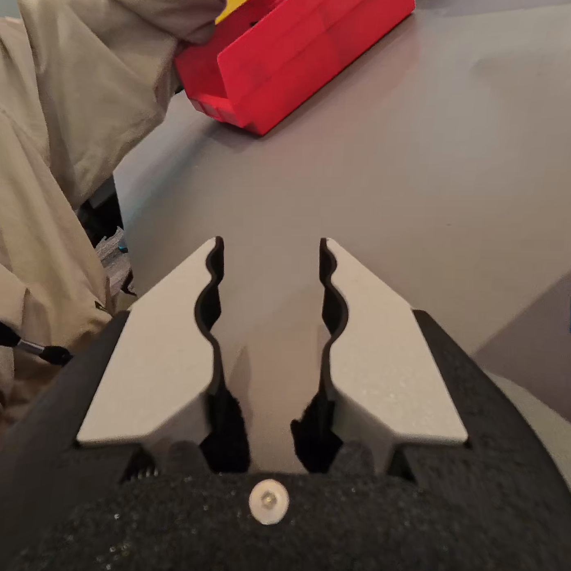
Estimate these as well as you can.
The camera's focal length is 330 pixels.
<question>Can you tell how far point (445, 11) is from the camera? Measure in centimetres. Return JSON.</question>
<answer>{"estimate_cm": 38.6}</answer>
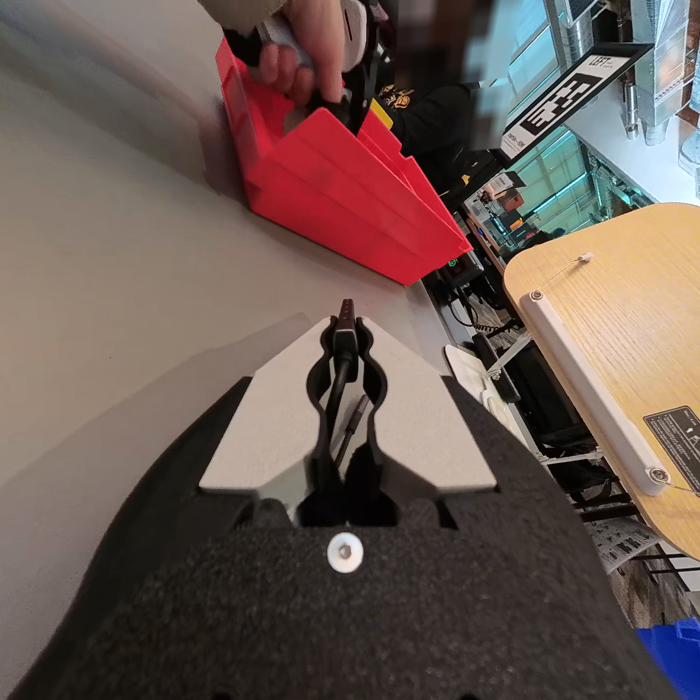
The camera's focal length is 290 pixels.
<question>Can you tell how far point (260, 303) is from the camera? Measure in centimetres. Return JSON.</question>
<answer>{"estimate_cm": 21.2}</answer>
